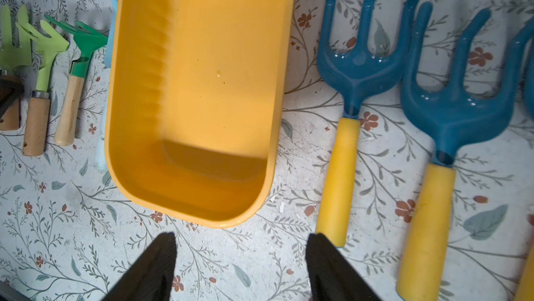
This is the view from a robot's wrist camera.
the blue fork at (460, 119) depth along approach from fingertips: 0.093 meters
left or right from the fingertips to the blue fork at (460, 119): right
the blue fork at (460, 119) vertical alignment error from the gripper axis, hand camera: up 0.010 meters
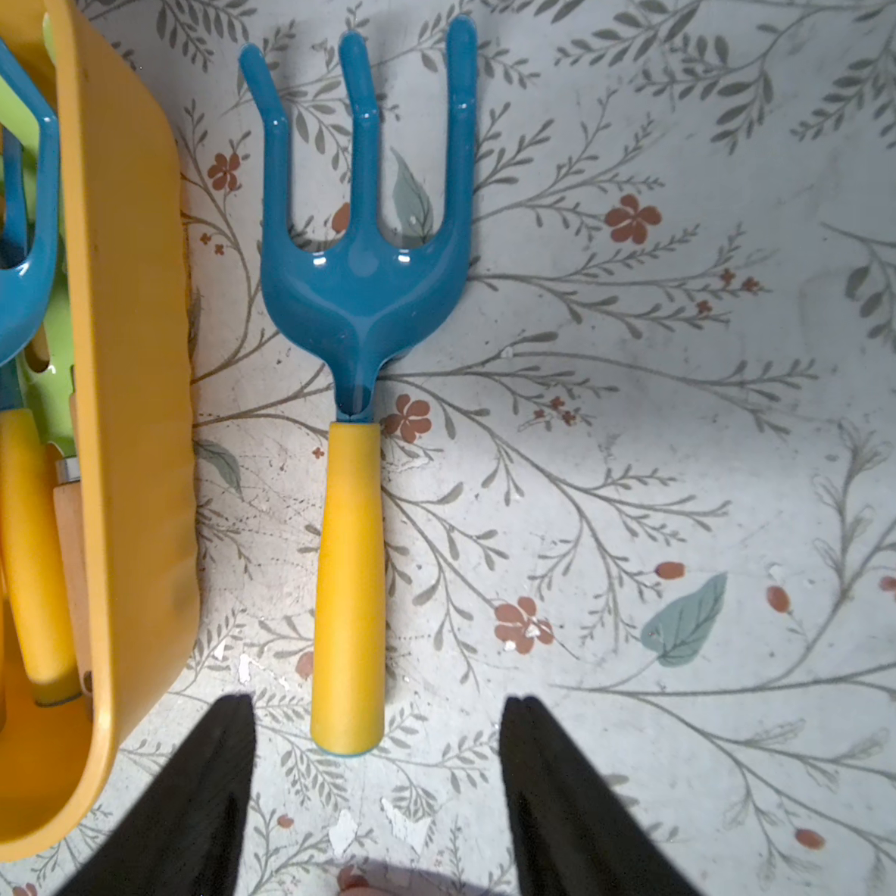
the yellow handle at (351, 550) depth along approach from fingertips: 0.072 meters
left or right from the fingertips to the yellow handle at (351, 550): left
